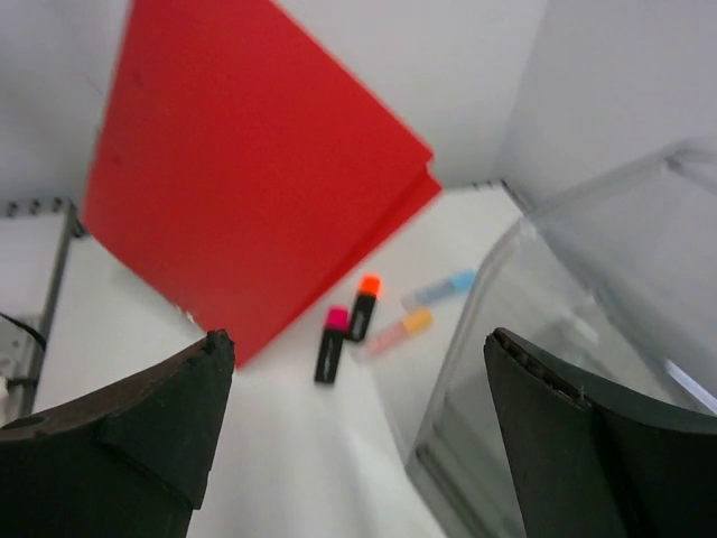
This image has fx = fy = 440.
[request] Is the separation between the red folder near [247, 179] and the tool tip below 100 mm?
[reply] no
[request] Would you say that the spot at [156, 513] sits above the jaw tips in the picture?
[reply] no
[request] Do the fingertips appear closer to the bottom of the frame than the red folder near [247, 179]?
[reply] yes
